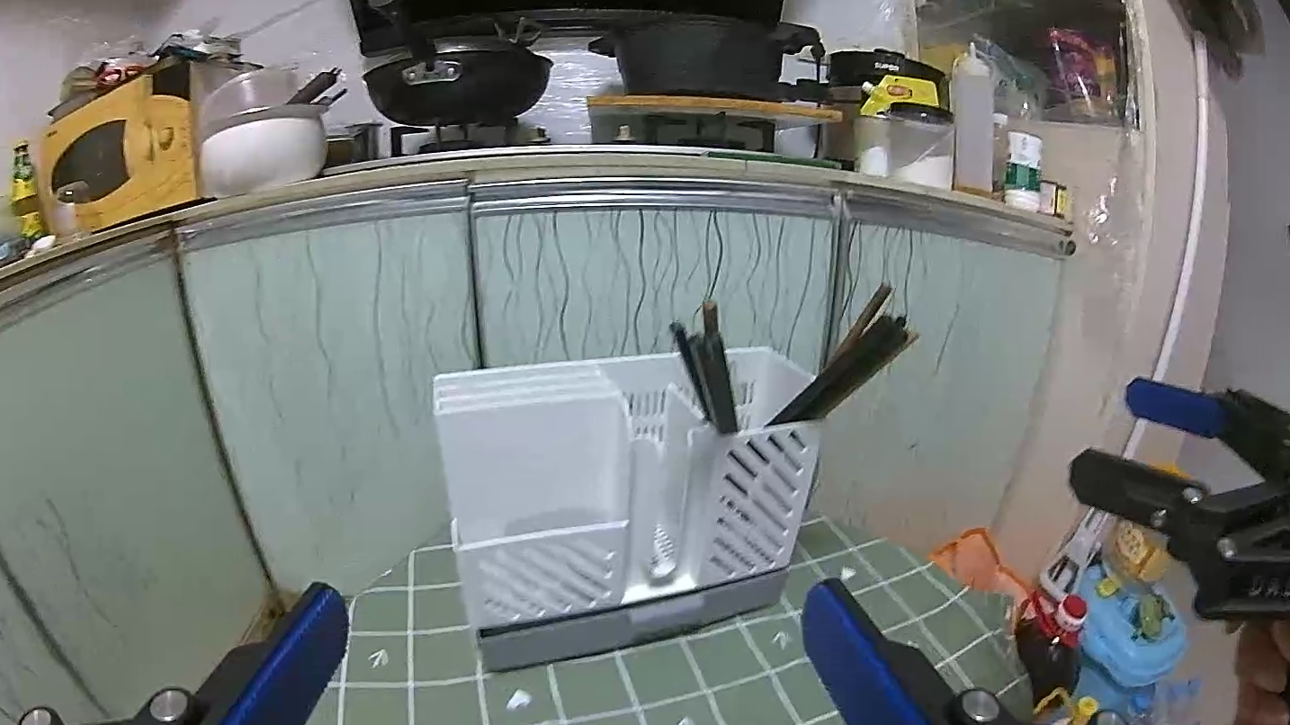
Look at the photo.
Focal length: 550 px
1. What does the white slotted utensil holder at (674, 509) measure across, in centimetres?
16.7 cm.
